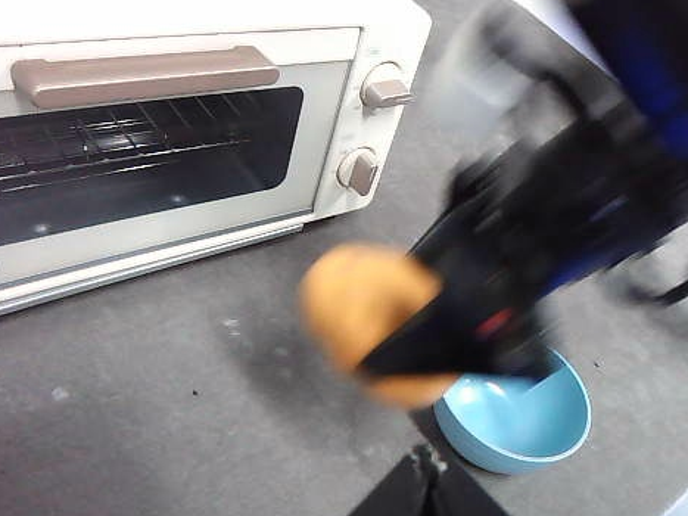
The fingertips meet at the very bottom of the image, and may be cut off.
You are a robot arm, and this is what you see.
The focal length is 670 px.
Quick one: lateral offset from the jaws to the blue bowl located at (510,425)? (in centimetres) 6.3 centimetres to the right
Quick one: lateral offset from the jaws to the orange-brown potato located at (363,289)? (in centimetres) 3.1 centimetres to the left
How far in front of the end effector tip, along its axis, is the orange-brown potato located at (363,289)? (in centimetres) ~18.7 centimetres
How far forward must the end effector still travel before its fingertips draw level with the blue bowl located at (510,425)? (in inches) ~14.1 inches
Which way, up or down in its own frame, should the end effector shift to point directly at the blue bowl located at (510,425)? down
